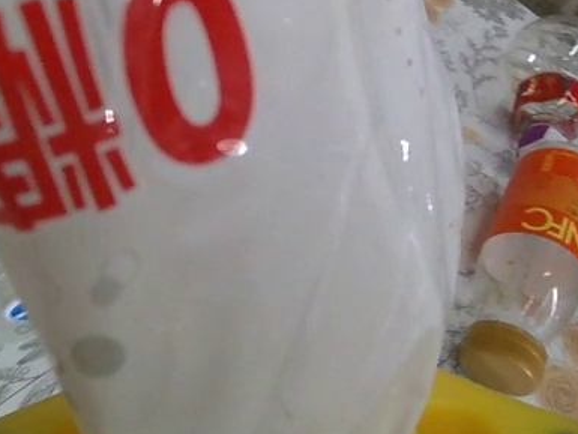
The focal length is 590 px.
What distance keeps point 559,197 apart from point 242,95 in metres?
0.333

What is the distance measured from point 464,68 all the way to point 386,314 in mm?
464

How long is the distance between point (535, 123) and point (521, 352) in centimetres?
19.2

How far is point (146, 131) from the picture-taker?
1.90 inches

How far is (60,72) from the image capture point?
0.043 meters

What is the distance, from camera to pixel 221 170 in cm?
5.2

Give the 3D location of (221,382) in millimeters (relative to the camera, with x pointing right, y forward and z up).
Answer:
(-6, 55, -15)

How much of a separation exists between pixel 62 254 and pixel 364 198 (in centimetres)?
3.0

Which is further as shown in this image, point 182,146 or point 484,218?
point 484,218

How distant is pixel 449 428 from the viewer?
0.075 metres

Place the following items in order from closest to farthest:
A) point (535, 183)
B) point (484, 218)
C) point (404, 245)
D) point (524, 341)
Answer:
point (404, 245)
point (524, 341)
point (535, 183)
point (484, 218)

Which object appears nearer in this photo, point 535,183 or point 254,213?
point 254,213

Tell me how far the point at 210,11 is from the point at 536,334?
0.318 metres

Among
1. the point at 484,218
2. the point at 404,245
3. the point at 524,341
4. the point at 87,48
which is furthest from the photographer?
the point at 484,218

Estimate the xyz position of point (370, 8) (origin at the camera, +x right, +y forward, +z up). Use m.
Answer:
(0.009, 0.060, 0.022)

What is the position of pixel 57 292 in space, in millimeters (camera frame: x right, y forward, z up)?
(-20, 49, -6)

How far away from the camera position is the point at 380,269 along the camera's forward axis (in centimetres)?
6.3

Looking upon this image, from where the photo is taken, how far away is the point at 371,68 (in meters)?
0.061

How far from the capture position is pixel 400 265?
0.064m

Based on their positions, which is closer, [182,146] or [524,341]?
[182,146]

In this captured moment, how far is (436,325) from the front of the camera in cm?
6.8

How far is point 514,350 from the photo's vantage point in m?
0.300

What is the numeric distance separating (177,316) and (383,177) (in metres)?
0.026
